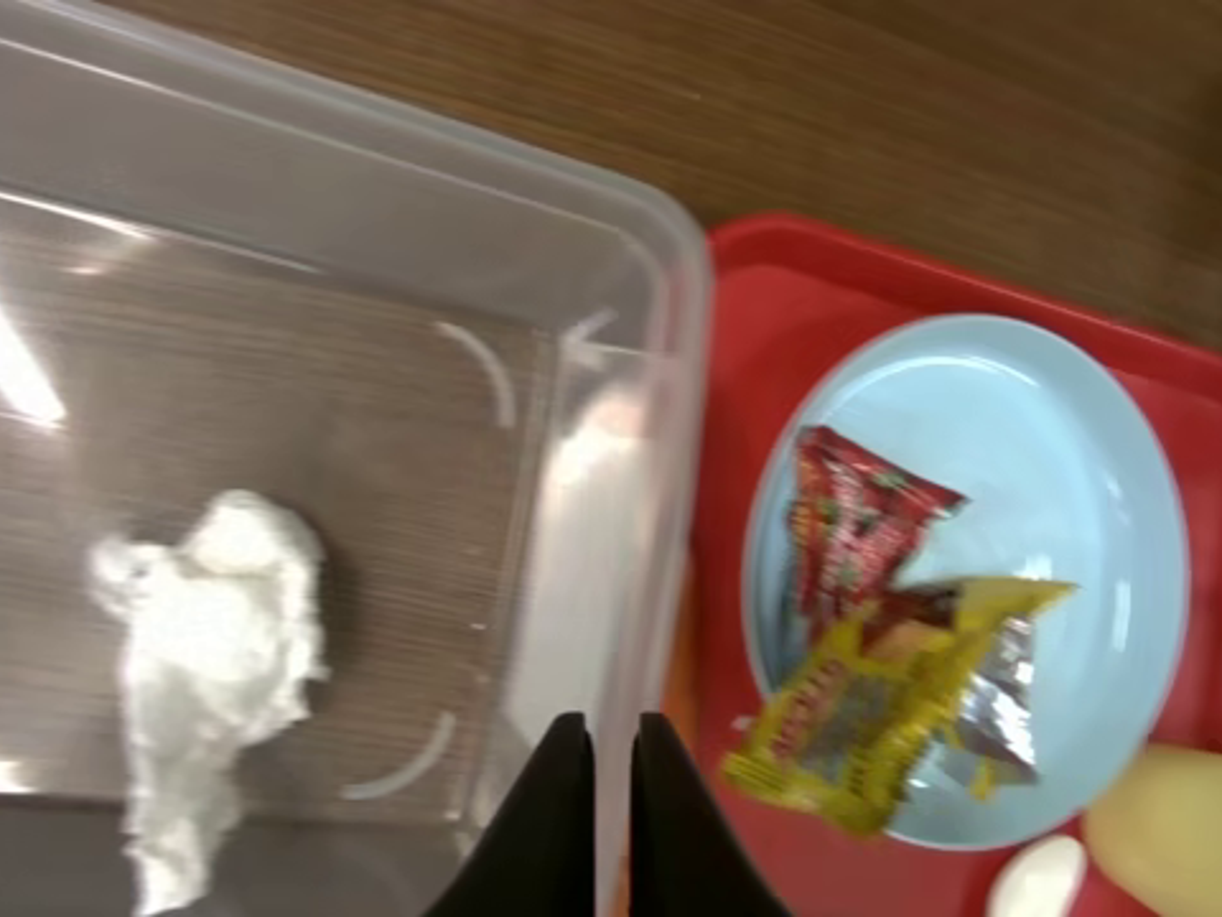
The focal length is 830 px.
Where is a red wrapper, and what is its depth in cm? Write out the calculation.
Position in the image: (864, 508)
Endpoints: (807, 615), (885, 460)
Apparent size = √((885 - 807)² + (615 - 460)²) = 174 px
True size ≈ 5.7 cm
Depth = focal length · true size / apparent size = 830 · 5.7 / 174 = 27.2 cm
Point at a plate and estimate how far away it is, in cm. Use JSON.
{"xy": [966, 396], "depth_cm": 30.5}
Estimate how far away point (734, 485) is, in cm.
28.2
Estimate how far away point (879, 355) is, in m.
0.28
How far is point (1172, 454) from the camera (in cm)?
33.9
